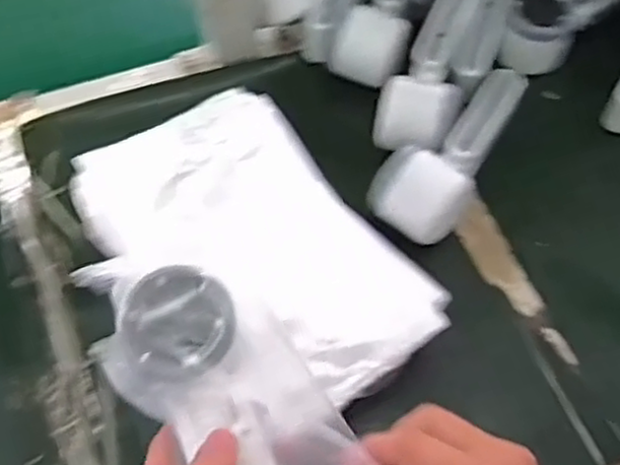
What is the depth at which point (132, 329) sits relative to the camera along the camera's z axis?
0.36m

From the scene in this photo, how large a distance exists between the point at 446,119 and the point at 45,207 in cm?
31.1

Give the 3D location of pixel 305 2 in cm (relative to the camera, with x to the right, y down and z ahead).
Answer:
(-0.3, -19.0, 60.5)

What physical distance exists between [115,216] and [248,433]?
7.88 inches

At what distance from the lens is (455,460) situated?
0.34 metres

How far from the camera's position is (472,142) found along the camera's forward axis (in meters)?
0.55

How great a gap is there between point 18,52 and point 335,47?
591mm

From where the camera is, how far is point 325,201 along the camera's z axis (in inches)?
20.14

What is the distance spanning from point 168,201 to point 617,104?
363mm

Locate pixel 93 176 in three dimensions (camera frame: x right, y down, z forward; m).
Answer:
(-0.148, -0.039, 0.501)

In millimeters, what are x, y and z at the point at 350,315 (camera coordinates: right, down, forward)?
(26, 53, 463)

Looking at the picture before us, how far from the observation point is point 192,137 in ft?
1.71

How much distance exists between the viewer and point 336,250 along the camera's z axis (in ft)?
1.61

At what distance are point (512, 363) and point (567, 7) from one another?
1.003ft

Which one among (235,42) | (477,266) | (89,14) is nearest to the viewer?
(477,266)

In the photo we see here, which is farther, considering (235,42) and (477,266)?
(235,42)

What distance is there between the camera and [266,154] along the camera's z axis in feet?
1.69

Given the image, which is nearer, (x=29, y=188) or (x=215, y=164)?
(x=215, y=164)

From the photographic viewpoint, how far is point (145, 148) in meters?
0.51

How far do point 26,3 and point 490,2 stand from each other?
0.65 m

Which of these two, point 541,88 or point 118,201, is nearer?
point 118,201

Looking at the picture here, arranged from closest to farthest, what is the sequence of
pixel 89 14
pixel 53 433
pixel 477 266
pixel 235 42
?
pixel 53 433
pixel 477 266
pixel 235 42
pixel 89 14

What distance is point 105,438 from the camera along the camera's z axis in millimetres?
467
